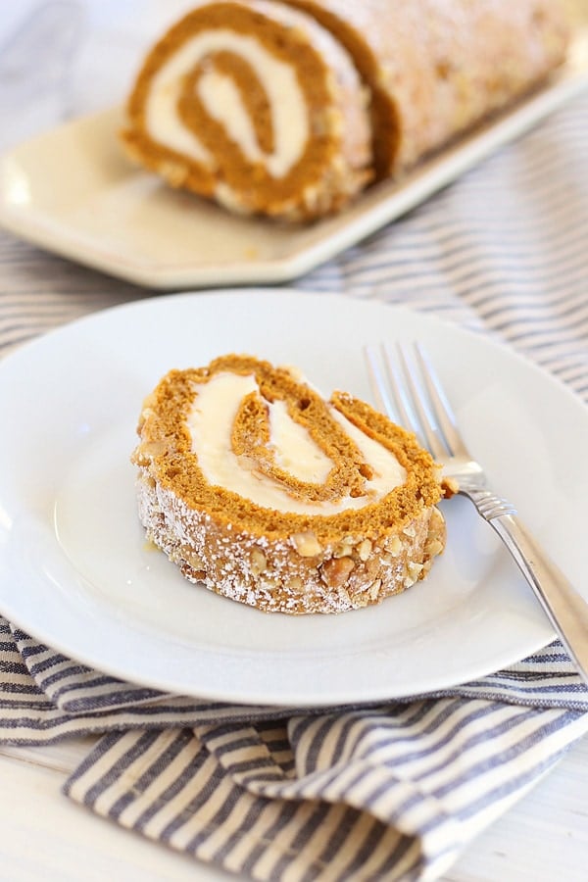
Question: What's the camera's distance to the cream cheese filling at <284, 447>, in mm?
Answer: 460 millimeters

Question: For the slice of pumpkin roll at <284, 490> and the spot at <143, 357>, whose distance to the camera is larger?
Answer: The spot at <143, 357>

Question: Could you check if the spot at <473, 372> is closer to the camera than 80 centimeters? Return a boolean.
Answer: True

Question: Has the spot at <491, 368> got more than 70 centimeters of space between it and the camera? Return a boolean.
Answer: False

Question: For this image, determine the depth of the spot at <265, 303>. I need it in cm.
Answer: 54.7 centimeters

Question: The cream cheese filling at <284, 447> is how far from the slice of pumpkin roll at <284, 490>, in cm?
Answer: 2.3 centimeters

